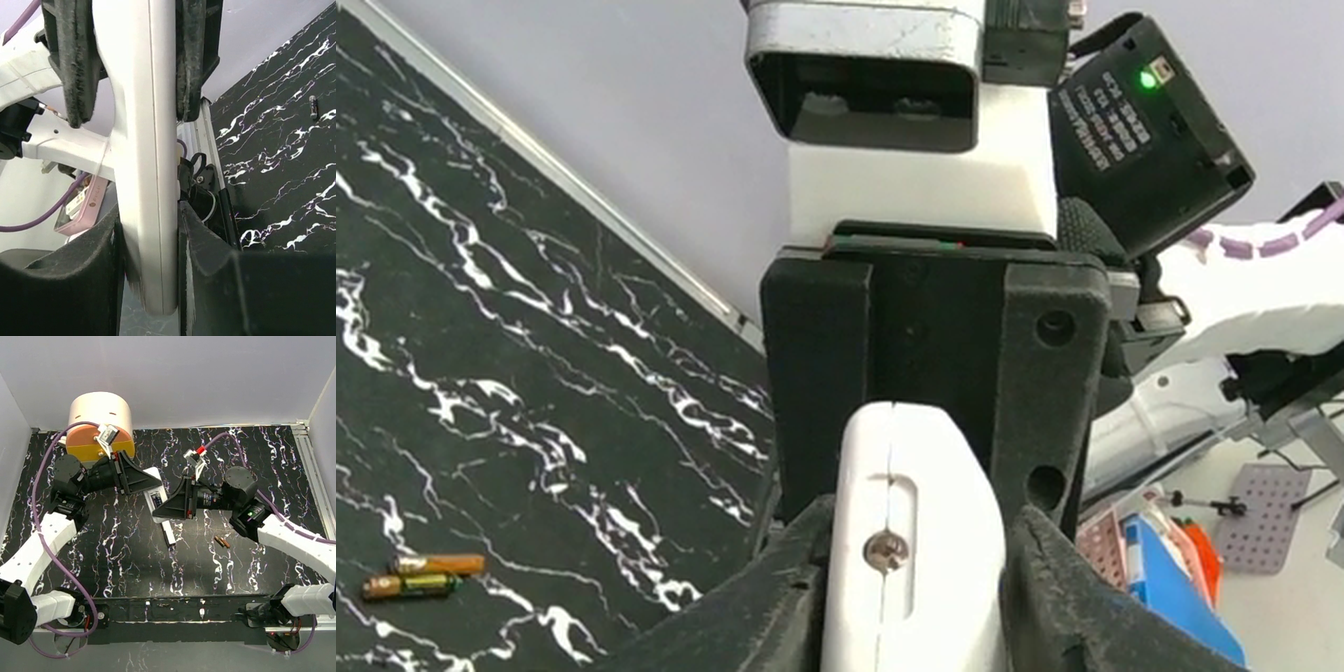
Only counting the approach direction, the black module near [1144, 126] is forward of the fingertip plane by 5.2 inches.
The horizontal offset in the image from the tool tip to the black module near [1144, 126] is 2.2 inches to the right.
